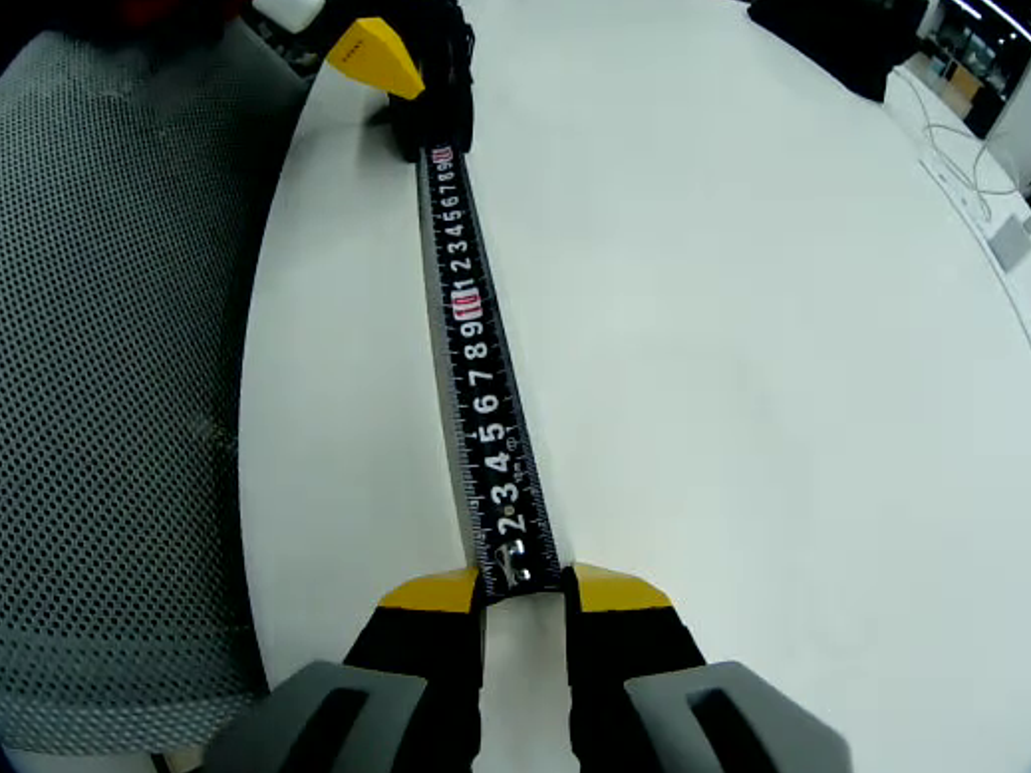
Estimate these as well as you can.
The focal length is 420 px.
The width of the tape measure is 2.6 centimeters.
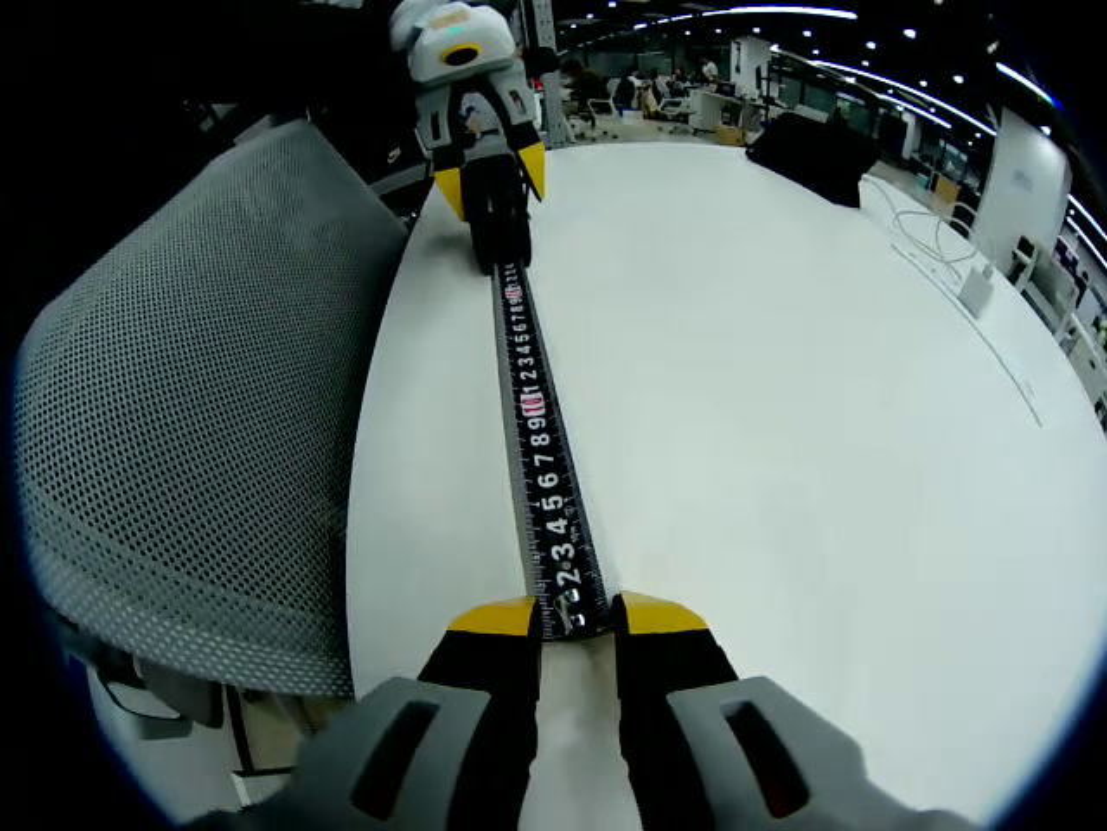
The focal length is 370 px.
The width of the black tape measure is 2.7 centimeters.
